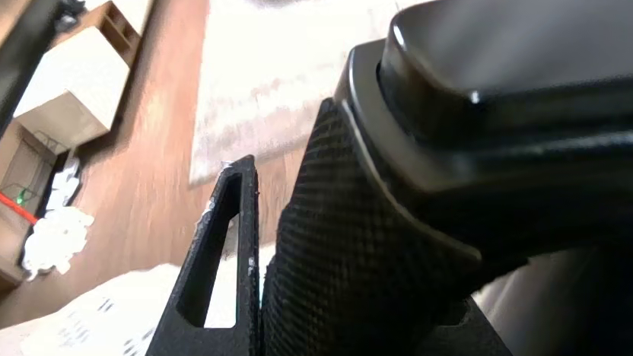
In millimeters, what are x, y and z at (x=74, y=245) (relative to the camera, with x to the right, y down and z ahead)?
(-1082, 300, 2075)

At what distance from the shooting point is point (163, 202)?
2.017 m

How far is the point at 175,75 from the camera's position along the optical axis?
271.8 cm

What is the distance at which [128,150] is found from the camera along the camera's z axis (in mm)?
2418

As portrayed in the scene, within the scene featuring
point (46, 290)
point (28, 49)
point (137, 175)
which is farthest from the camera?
point (28, 49)

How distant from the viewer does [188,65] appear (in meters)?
2.732

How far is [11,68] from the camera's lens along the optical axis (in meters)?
2.410

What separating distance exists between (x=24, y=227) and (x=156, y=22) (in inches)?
70.90

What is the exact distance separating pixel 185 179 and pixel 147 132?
1.803ft

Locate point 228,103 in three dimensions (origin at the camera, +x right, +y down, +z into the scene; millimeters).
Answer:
(-418, -352, 2292)

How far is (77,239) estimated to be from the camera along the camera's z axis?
2089mm

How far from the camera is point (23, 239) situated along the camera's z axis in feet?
7.028

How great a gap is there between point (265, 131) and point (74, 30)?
1.472m

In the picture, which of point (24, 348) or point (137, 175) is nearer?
point (24, 348)

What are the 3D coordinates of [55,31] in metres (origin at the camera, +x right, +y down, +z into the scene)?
(-1.567, -0.884, 2.812)

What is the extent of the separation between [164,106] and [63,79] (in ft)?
1.678

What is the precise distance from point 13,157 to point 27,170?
9.8 cm

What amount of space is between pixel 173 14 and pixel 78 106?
4.236ft

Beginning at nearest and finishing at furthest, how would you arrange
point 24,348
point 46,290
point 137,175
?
point 24,348 → point 46,290 → point 137,175

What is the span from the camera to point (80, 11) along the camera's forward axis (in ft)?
9.293

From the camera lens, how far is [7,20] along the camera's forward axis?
2.468 meters

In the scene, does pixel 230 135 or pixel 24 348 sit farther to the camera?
pixel 230 135
